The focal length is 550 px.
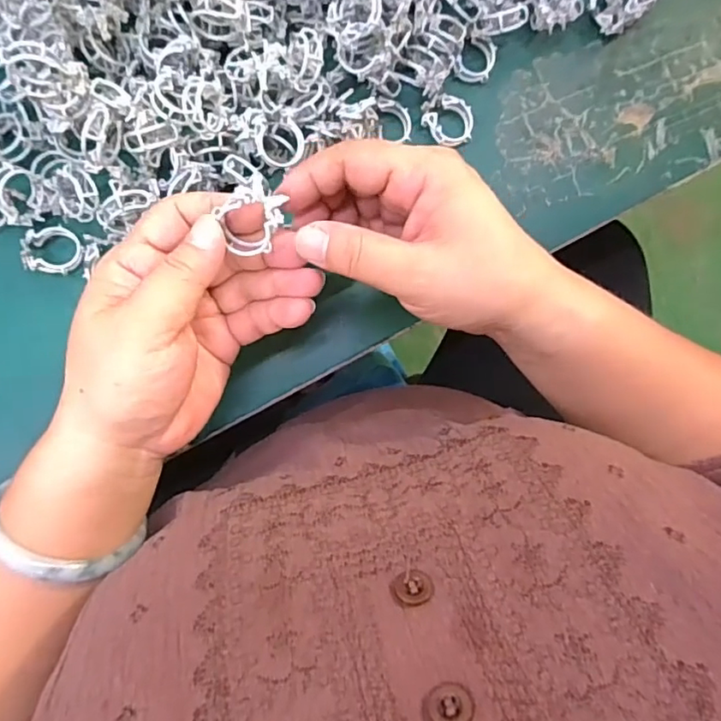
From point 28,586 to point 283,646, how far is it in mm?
130

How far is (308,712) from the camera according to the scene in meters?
0.16

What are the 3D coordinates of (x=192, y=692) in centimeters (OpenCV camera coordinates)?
(-5.1, 10.1, 16.6)

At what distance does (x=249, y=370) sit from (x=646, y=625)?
0.744 feet

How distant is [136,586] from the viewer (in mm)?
203

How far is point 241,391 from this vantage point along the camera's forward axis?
316 millimetres

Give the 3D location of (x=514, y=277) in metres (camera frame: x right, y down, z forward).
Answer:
(0.062, -0.034, 0.221)

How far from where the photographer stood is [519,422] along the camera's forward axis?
25.0cm

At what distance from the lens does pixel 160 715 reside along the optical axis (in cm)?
16.3

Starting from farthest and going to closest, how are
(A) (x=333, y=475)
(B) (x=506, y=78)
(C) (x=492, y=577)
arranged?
(B) (x=506, y=78) > (A) (x=333, y=475) > (C) (x=492, y=577)

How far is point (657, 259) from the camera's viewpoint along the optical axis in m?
1.06

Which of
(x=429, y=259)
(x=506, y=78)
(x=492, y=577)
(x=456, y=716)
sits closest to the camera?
(x=456, y=716)

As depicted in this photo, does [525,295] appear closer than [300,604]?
No

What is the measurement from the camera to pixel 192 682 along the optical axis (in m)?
0.17

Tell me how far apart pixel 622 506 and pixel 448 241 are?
0.12 metres

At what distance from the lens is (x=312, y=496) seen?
0.737 feet

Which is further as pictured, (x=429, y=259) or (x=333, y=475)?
(x=333, y=475)

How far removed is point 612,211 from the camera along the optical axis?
0.33 meters

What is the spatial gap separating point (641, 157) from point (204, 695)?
35.0 centimetres

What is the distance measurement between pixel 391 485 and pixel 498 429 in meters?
0.06

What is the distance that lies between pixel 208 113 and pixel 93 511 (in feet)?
0.67

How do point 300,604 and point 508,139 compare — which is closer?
point 300,604

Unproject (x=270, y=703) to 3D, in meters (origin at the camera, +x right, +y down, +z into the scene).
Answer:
(-0.027, 0.102, 0.162)
